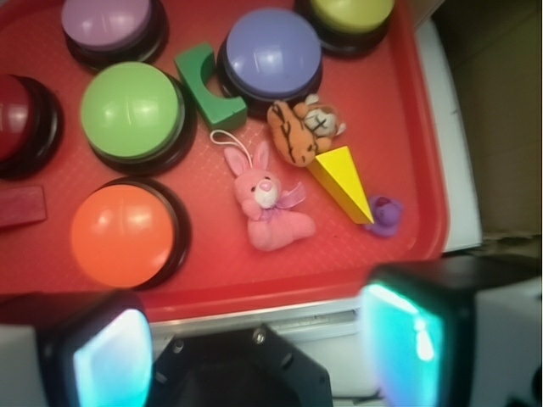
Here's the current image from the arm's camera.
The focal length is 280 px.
1. i need the depth for the yellow wedge near 343,181
[A] 11.1 centimeters
[B] 6.1 centimeters
[C] 20.2 centimeters
[C]
2. Estimate how far from the lens the bunny near 269,203 is.
[A] 41.2 centimeters
[B] 19.3 centimeters
[B]
3. please estimate depth for the point at 379,258
[A] 39.9 centimeters
[B] 23.2 centimeters
[B]
